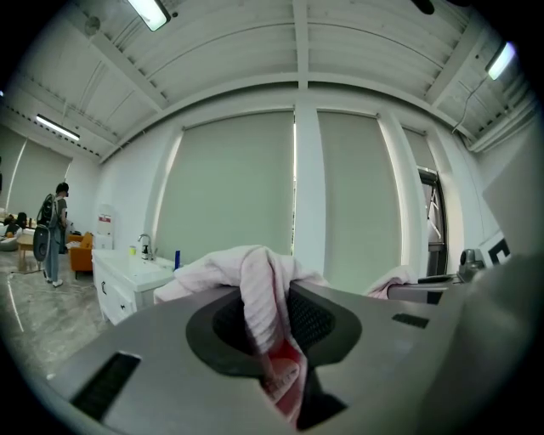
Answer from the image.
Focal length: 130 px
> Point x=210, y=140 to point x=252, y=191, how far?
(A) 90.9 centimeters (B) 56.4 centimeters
(A) 90.9 centimeters
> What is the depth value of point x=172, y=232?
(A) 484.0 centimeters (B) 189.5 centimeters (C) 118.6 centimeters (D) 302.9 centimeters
(C) 118.6 centimeters
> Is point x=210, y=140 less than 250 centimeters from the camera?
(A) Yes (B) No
(A) Yes
